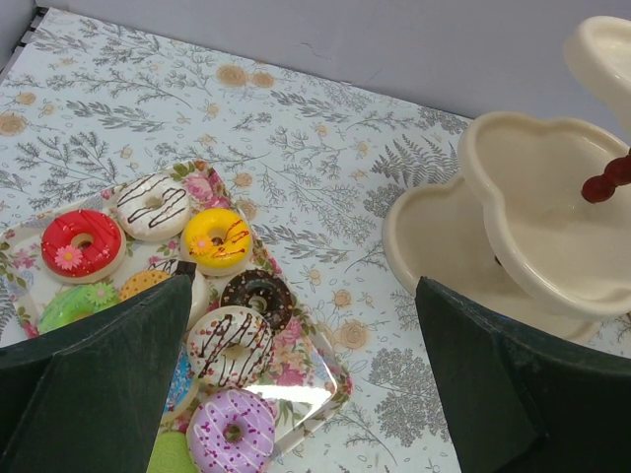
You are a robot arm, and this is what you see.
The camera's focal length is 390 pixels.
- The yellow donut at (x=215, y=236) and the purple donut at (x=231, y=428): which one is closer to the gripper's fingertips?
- The purple donut.
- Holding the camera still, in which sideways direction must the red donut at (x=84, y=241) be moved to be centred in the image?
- Right.
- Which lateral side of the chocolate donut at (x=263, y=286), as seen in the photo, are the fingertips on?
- Right.
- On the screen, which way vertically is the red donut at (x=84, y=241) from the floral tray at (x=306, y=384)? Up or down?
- Up.
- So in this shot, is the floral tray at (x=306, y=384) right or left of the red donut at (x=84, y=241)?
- Right.
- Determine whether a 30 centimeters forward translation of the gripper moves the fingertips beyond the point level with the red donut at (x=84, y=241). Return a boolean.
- True
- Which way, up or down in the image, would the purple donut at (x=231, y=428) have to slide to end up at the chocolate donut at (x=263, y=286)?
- Up.
